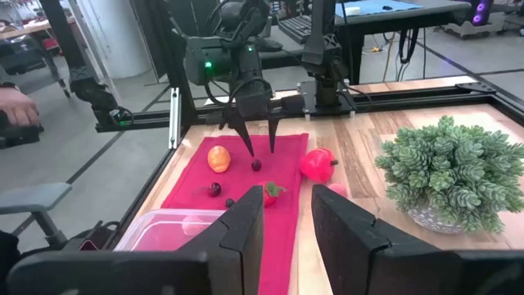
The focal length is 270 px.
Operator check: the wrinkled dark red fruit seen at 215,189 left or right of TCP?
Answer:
left
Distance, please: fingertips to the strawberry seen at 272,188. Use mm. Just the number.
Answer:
313
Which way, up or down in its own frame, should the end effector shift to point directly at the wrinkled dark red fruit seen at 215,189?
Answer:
down
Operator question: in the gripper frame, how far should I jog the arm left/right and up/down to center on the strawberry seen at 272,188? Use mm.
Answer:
right: 4, then down: 151
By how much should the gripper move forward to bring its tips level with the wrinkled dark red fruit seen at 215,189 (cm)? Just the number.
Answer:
31.0
